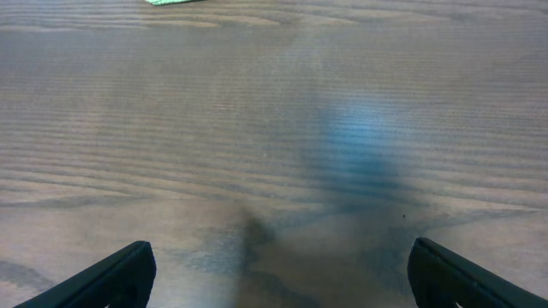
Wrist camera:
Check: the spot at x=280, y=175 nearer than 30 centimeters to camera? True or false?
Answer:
true
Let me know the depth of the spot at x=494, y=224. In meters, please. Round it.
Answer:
The spot at x=494, y=224 lies at roughly 0.17 meters from the camera.
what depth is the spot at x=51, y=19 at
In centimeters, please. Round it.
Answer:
Measured from the camera, the spot at x=51, y=19 is 31 centimeters away.
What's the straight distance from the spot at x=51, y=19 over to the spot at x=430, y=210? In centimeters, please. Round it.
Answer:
The distance from the spot at x=51, y=19 to the spot at x=430, y=210 is 42 centimeters.
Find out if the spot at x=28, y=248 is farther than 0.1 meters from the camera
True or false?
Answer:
true
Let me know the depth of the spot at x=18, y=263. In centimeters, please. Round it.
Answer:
The spot at x=18, y=263 appears at a camera distance of 18 centimeters.
